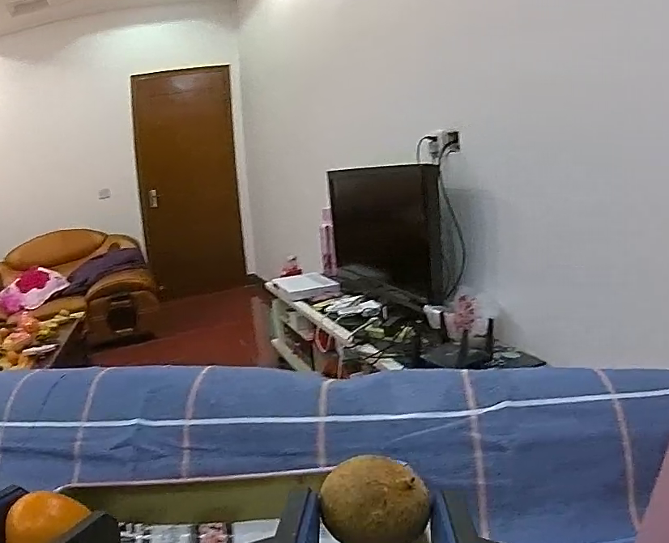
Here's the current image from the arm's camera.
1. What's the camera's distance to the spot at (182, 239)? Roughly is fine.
14 ft from the camera.
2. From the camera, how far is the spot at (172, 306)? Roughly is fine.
I'd estimate 14 ft.
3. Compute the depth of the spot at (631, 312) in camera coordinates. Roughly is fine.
Approximately 3 ft.
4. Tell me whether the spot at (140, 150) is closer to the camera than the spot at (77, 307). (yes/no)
No.
